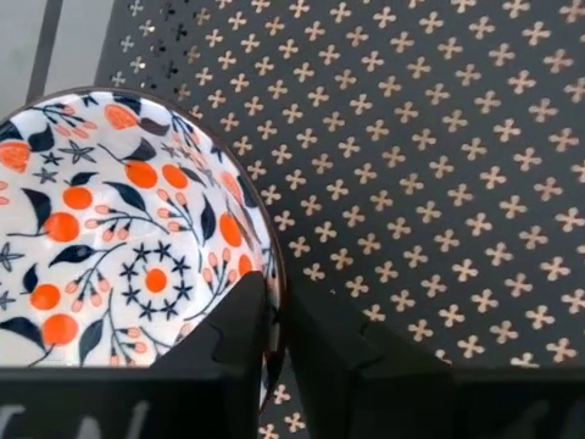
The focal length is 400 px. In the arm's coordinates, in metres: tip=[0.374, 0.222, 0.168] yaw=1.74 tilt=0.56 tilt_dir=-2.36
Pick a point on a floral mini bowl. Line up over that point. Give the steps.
Floral mini bowl: at (100, 235)
Where the gripper would land: (306, 284)
Gap right in the picture ~ -0.079 m
Gap up in the picture ~ 0.019 m
Picture right, in the arm's axes = (cos(yaw), sin(yaw)) = (cos(1.74), sin(1.74)) = (-0.168, 0.986)
Picture up, in the arm's axes = (-sin(yaw), cos(yaw)) = (-0.986, -0.168)
Move = gap right * picture right + gap up * picture up = -0.079 * (-0.168, 0.986) + 0.019 * (-0.986, -0.168) = (-0.005, -0.081) m
New position = tip + move = (0.374, 0.222) + (-0.005, -0.081) = (0.369, 0.141) m
Distance to move = sqrt((-0.005)**2 + (-0.081)**2) = 0.081 m
Lined up to begin with (within 0.02 m)? 0.081 >= 0.02, so no
